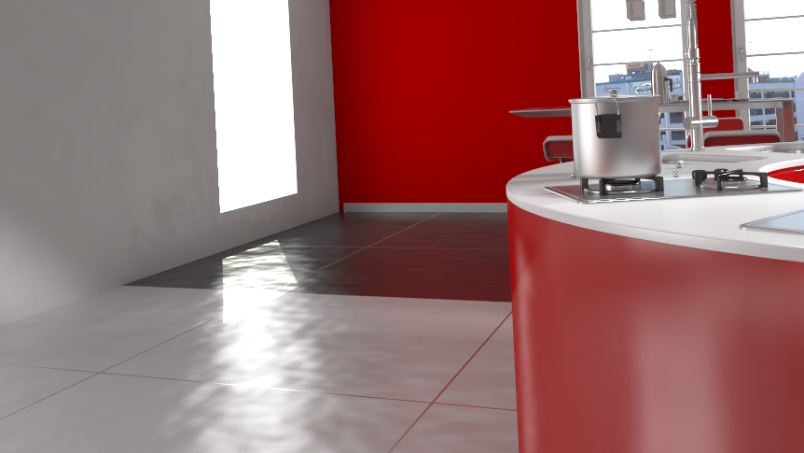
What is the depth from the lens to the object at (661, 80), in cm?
549.5
